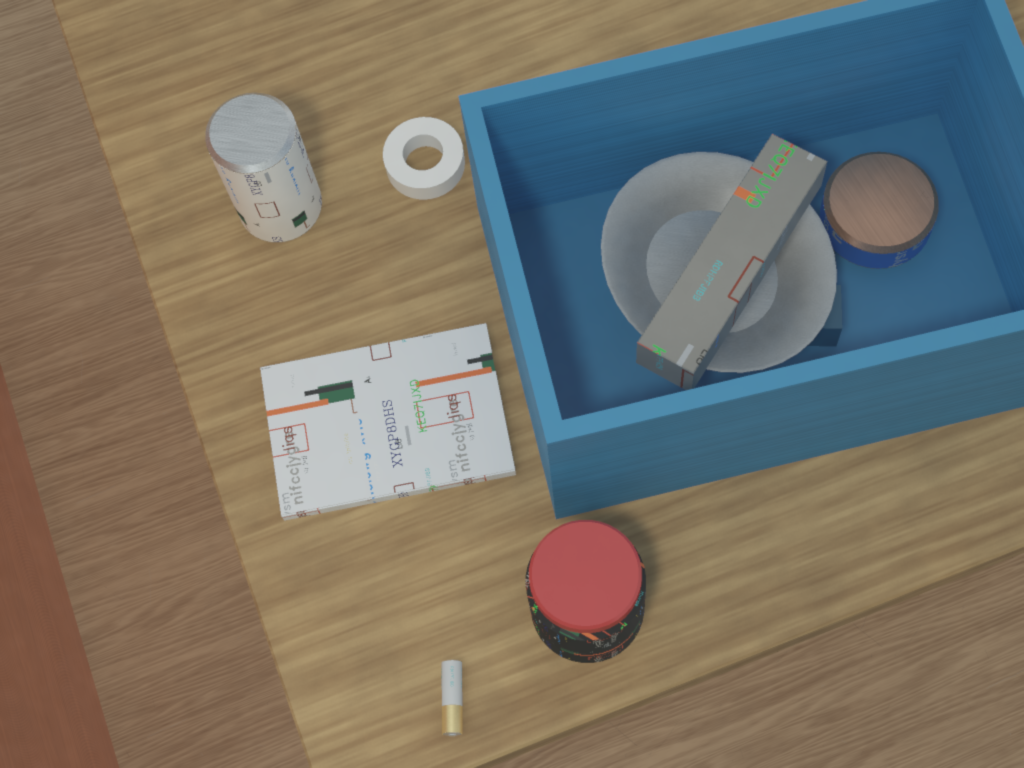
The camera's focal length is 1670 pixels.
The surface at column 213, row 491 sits 6.3ft from the camera.
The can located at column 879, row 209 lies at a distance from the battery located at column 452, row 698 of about 1.6ft.
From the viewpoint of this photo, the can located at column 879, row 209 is 4.1ft away.
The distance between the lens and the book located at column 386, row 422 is 4.0ft.
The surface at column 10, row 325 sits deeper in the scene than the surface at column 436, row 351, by 2.5ft.
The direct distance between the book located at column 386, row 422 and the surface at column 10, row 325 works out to 3.1ft.
